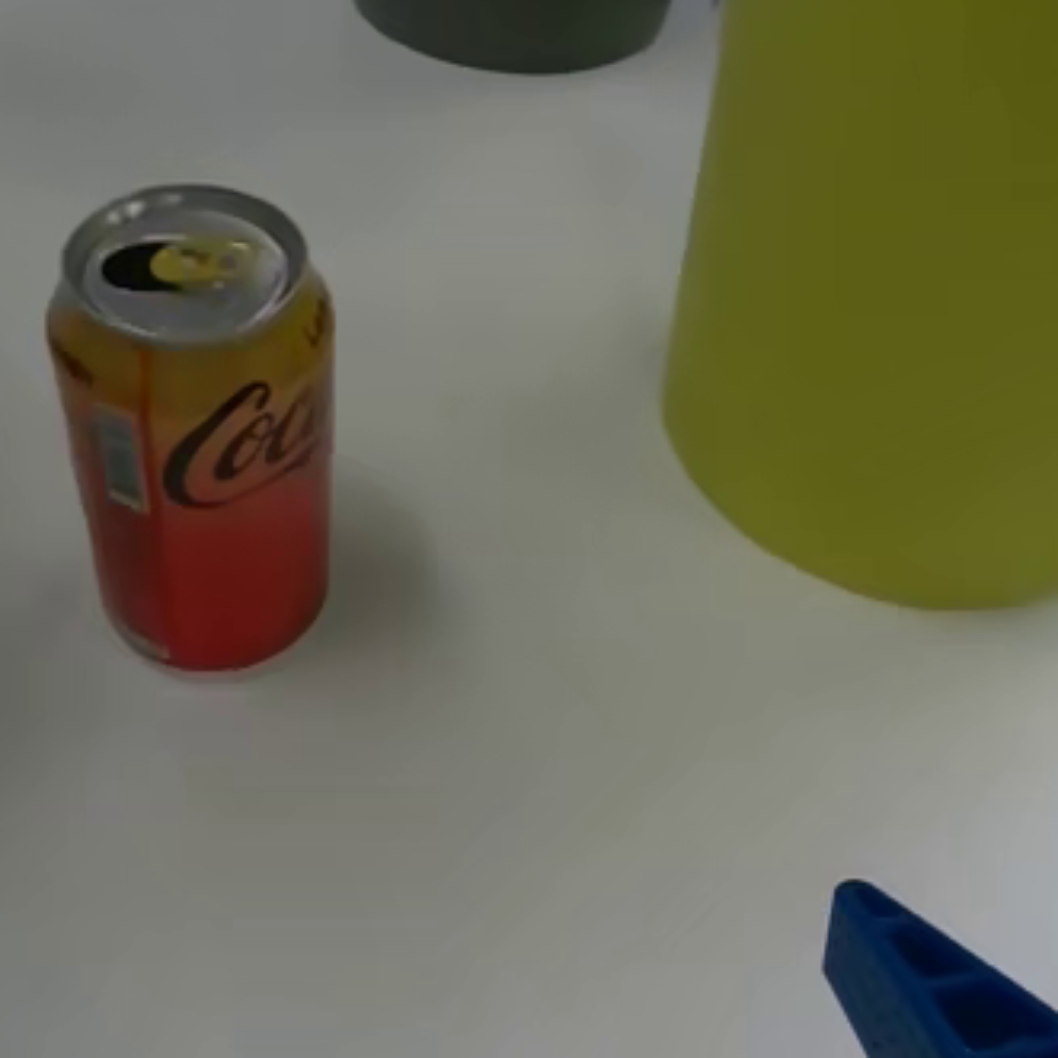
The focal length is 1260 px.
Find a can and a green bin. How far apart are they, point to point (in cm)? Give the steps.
Can: pixel (196, 433), depth ≈ 27.6 cm
Green bin: pixel (954, 142), depth ≈ 27.4 cm
Gap across the image ≈ 17.8 cm
Depth gap = 27.6 − 27.4 = 0.2 cm
Total distance = √(gap across the image² + depth gap²) = √(17.8² + 0.2²) = 17.8 cm
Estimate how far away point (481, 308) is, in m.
0.46
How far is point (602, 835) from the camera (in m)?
0.33
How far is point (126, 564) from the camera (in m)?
0.32
